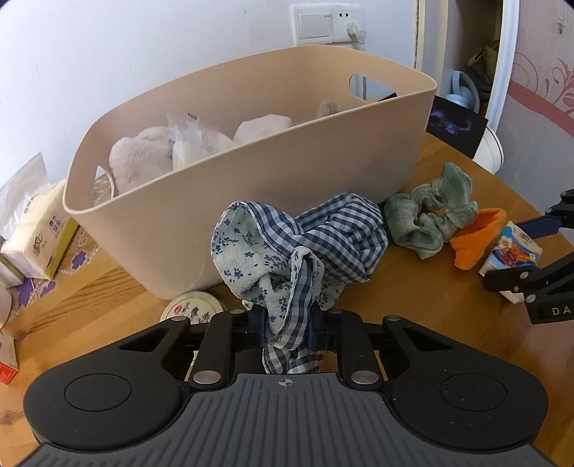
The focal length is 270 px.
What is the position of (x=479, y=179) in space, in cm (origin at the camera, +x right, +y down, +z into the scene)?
(23.5, -6.7, 26.0)

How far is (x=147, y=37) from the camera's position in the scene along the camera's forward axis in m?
0.27

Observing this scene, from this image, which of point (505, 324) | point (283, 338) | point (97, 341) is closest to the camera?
point (283, 338)

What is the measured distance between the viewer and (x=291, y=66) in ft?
0.94

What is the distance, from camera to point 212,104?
0.28 metres

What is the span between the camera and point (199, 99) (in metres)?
0.27

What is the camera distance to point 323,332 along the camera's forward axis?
0.322 ft

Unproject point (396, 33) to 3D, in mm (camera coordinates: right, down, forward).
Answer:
(272, -496, 480)

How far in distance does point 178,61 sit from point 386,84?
30.4cm

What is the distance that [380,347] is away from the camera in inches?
3.54

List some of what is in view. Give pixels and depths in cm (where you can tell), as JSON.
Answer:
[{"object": "beige bin", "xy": [287, 162], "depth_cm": 13.7}, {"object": "tissue box", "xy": [40, 237]}, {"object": "round tin", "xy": [194, 309], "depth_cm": 17.4}]

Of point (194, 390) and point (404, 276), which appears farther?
point (404, 276)

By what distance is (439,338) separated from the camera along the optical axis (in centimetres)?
7.5

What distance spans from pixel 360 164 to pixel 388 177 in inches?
1.88

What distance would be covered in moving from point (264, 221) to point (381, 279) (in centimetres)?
12.0

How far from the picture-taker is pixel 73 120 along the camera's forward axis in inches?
11.01

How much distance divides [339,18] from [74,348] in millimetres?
649

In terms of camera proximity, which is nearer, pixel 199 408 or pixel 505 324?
pixel 199 408
